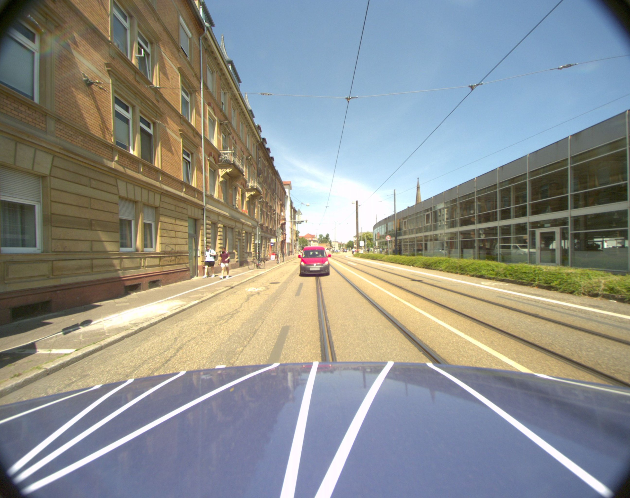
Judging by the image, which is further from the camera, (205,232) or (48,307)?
(205,232)

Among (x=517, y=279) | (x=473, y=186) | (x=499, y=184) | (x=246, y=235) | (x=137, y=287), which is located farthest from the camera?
(x=246, y=235)

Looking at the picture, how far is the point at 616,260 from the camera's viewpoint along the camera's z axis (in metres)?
10.4

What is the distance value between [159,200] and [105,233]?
2928 millimetres

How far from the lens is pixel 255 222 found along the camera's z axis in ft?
81.6

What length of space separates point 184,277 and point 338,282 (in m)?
7.70

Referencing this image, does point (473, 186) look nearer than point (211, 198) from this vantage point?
No

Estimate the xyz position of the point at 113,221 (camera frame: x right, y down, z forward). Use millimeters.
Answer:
(-6587, -981, 7197)

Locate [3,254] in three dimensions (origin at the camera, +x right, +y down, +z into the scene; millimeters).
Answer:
(-7194, 74, 5080)

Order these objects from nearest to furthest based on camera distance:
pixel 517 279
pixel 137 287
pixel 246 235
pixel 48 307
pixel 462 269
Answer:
pixel 48 307, pixel 137 287, pixel 517 279, pixel 462 269, pixel 246 235

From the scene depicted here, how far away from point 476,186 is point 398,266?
8895mm

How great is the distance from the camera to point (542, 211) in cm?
2740

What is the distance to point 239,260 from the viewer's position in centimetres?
2023

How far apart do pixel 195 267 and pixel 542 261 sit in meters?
21.0

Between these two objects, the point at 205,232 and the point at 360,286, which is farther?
the point at 205,232

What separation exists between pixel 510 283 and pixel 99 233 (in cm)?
1509

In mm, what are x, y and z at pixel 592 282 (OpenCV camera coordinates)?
(8859, 1008, 7089)

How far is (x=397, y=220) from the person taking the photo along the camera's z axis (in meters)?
35.3

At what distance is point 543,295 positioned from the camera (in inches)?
295

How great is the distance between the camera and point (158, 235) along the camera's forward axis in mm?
9315

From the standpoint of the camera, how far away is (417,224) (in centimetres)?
2868

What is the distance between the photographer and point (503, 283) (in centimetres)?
961

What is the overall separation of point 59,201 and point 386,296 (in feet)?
31.8
